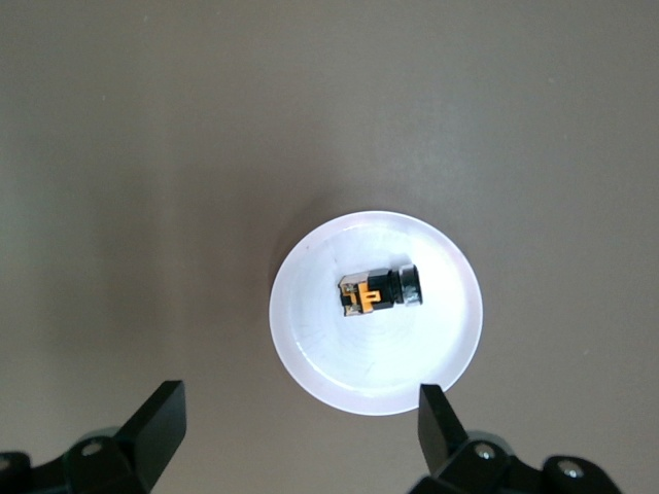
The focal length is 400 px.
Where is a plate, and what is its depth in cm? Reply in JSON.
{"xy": [365, 364], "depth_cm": 37.0}
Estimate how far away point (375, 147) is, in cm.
34.5
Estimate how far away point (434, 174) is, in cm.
34.5
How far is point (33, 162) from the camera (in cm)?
36.7
